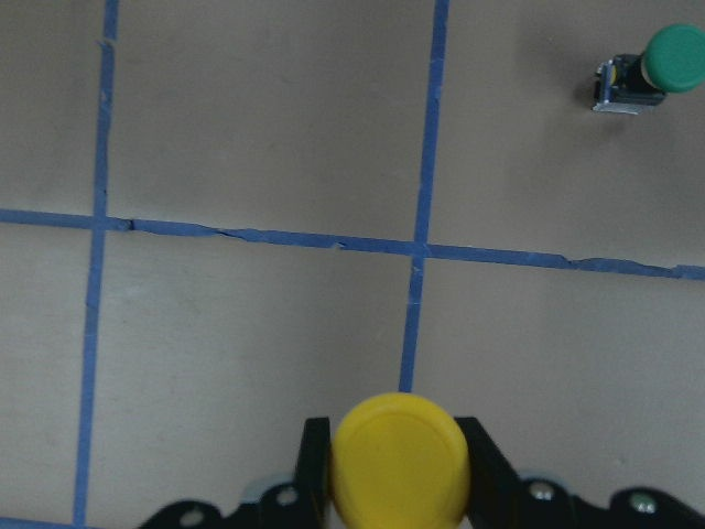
Which would the camera see as farther away: the spot at pixel (517, 442) or the spot at pixel (410, 509)?
Answer: spot at pixel (517, 442)
Range to the spot at pixel (270, 321) (mm)?
Answer: 382
Guess how far the spot at pixel (648, 407) is from the lens. Answer in mm.
Answer: 376
What depth does the camera see the spot at pixel (373, 67) at (mm)?
Answer: 367
what is distance of the spot at pixel (442, 192) to the camera
Answer in mm.
Answer: 372
Camera distance of the spot at pixel (284, 159) (mm)?
Answer: 374
Work out how far the spot at pixel (442, 192) is from the spot at pixel (410, 509). Answer in mm.
Answer: 266
